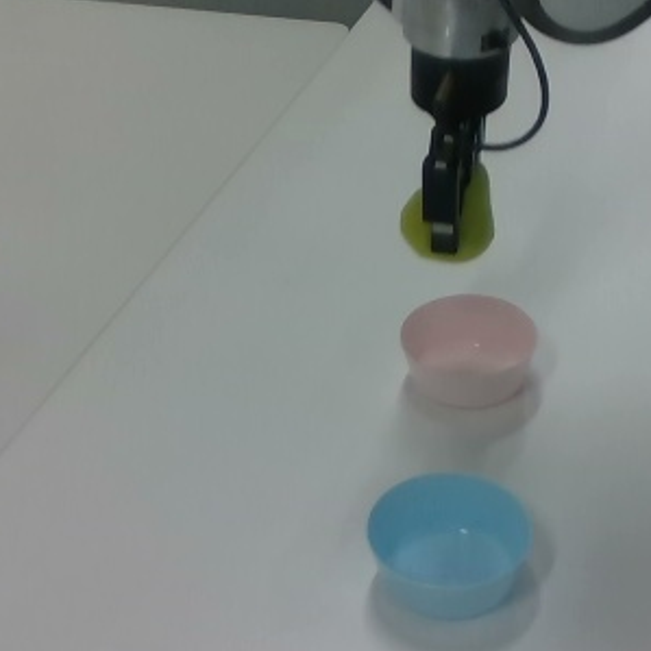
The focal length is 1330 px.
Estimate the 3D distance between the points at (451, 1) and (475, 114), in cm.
9.7
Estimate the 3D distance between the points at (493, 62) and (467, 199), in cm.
16.8
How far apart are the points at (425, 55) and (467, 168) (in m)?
0.096
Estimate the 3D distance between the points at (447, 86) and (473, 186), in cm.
14.7
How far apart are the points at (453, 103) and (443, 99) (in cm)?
0.9
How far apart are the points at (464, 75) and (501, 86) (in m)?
0.037
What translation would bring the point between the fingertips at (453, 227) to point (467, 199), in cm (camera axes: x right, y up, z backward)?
1.3, 2.5, -1.7
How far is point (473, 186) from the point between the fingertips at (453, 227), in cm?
3.9
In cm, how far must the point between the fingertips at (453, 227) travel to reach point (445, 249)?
4.5
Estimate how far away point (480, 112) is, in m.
0.983
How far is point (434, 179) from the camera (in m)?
0.987
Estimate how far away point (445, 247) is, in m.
1.051
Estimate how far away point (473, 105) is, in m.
0.978
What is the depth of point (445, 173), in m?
0.979
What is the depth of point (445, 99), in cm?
97.6
